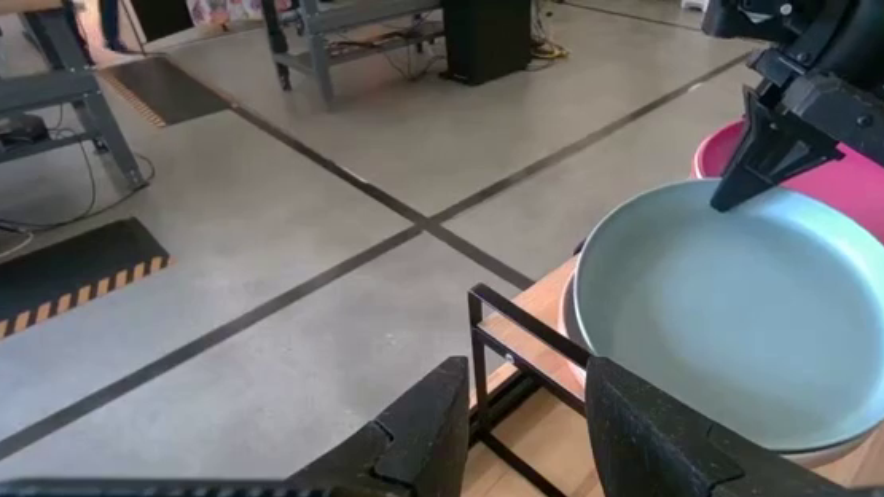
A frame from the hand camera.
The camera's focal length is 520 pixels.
Q: Measured only along the gripper's pointing direction, how far away from the fingertips is the point at pixel (835, 451)?
A: 10.7 centimetres
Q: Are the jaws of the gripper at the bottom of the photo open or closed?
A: Open
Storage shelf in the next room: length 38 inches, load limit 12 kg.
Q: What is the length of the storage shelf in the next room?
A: The storage shelf is 38 inches long.
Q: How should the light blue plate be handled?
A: Grip it firmly by the rim and move it slowly so it doesn't slip or knock against the rack.
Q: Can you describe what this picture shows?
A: Two black robot grippers are working near a light blue plate, a pink dish and a black wire rack on a wooden surface, with a grey floor marked by dark lines and some workbenches behind.
